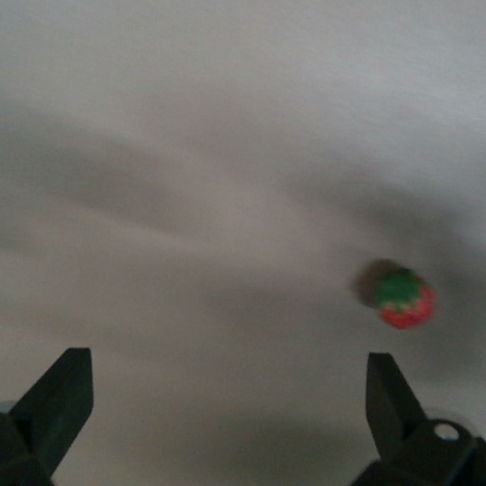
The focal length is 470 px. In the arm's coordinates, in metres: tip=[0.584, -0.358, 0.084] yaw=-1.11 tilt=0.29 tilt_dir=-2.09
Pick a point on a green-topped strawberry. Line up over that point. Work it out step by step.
Green-topped strawberry: pixel (404, 299)
Going straight down, the gripper lands at: (212, 268)
Offset right in the image ≈ 0.098 m
Offset up in the image ≈ -0.016 m
Image right, in the arm's axes = (cos(yaw), sin(yaw)) = (cos(-1.11), sin(-1.11)) = (0.445, -0.896)
Image up, in the arm's axes = (-sin(yaw), cos(yaw)) = (0.896, 0.445)
Move = offset right * image right + offset up * image up = 0.098 * (0.445, -0.896) + (-0.016) * (0.896, 0.445) = (0.029, -0.095) m
Goal = tip + move = (0.584, -0.358) + (0.029, -0.095) = (0.613, -0.453) m
Distance to move = sqrt(0.029^2 + (-0.095)^2) = 0.099 m
Already lined up (within 0.02 m)? 0.099 >= 0.02, so no
